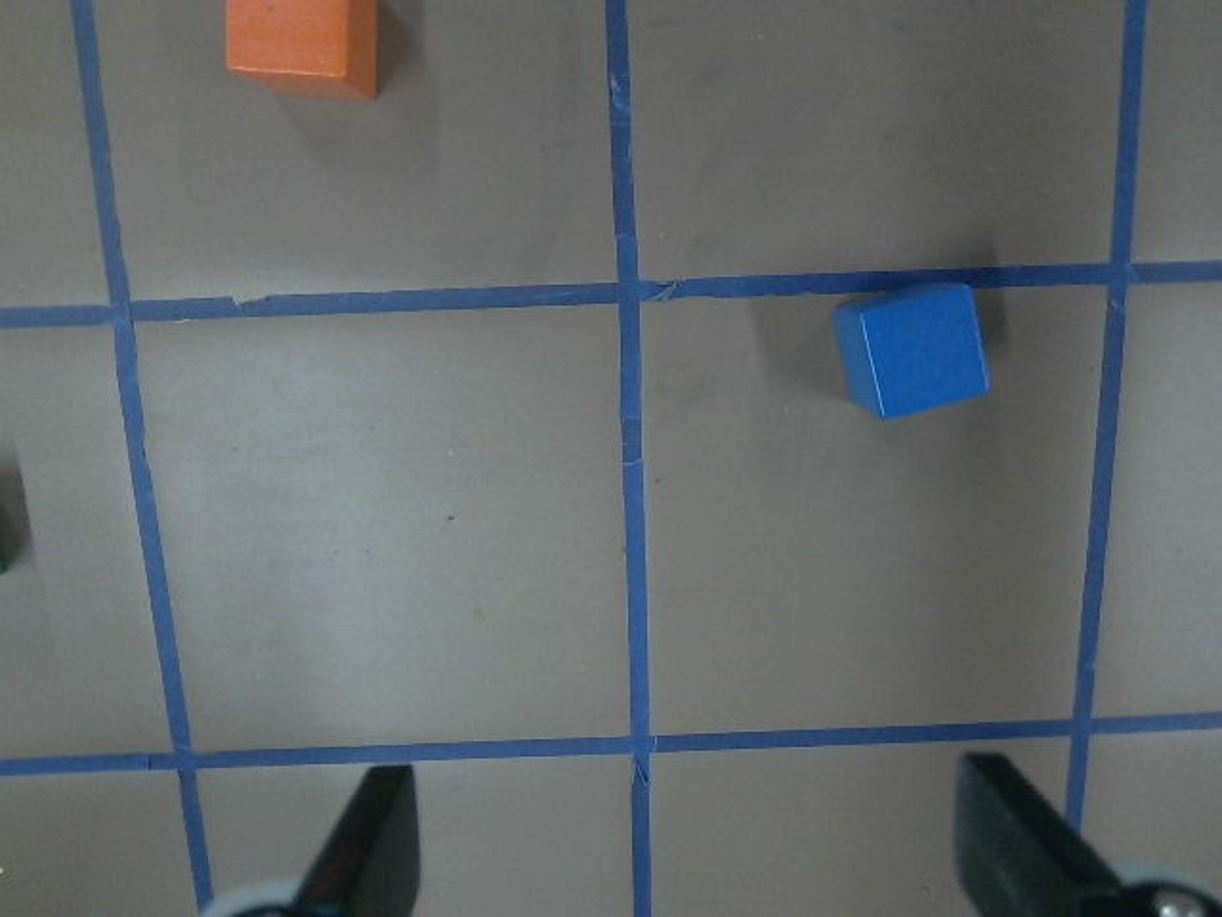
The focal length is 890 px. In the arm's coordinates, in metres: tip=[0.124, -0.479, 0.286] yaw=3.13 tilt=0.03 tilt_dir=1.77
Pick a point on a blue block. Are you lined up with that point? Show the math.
Blue block: at (909, 342)
Spot straight below the gripper: (636, 492)
Error right in the image: about 0.118 m
Error up in the image: about 0.072 m
Image right, in the arm's axes = (cos(yaw), sin(yaw)) = (cos(3.13), sin(3.13)) = (-1.000, 0.012)
Image up, in the arm's axes = (-sin(yaw), cos(yaw)) = (-0.012, -1.000)
Move = error right * image right + error up * image up = 0.118 * (-1.000, 0.012) + 0.072 * (-0.012, -1.000) = (-0.119, -0.071) m
New position = tip + move = (0.124, -0.479) + (-0.119, -0.071) = (0.005, -0.550) m
Length of the move = sqrt((-0.119)^2 + (-0.071)^2) = 0.139 m
Lined up (within 0.02 m)? 0.139 >= 0.02, so no
